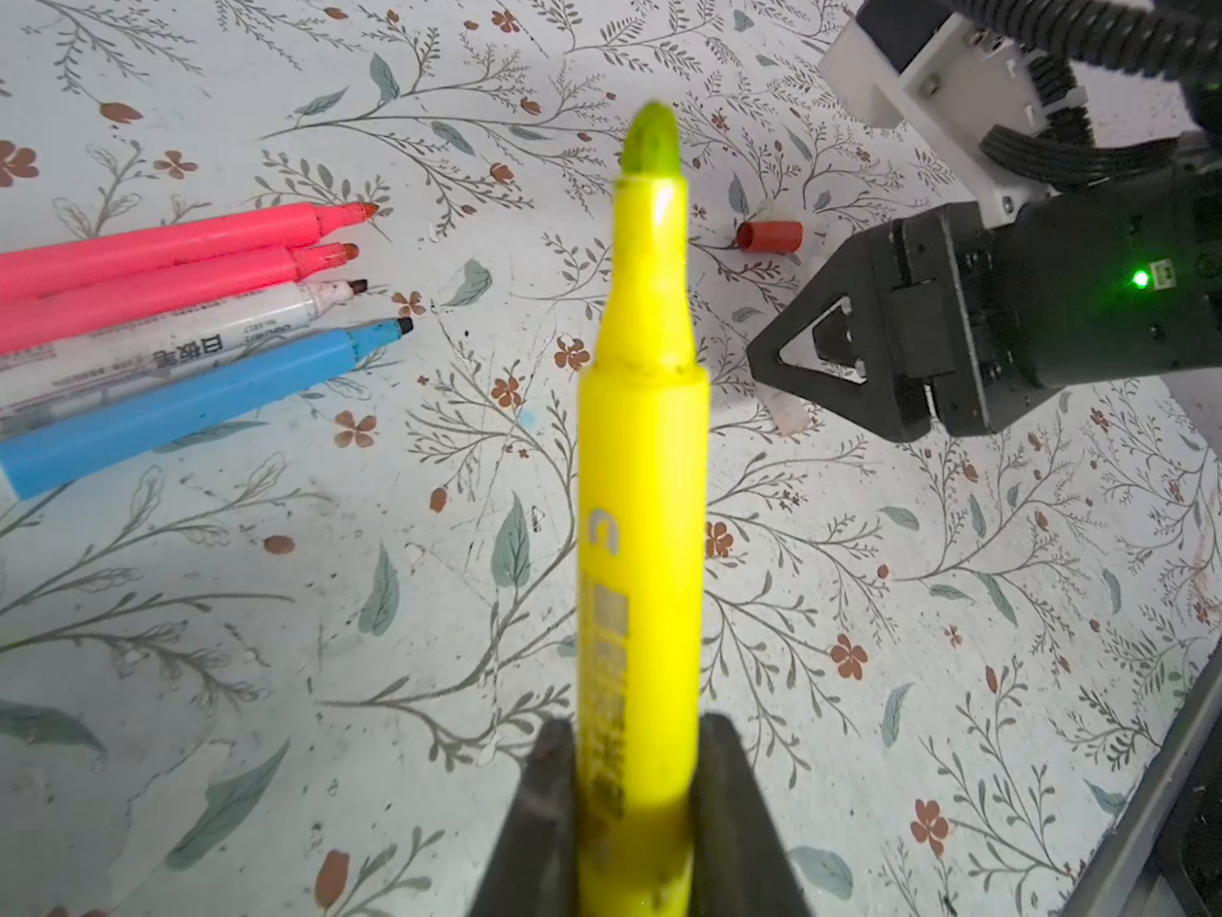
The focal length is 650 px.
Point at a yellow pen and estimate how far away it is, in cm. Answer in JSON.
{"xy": [647, 383], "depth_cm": 6.8}
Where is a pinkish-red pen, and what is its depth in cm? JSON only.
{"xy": [6, 327], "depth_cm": 18.0}
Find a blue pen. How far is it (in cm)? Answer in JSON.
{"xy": [51, 456], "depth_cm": 17.2}
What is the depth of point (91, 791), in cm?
15.7
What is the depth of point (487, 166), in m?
0.310
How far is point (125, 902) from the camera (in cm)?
15.2
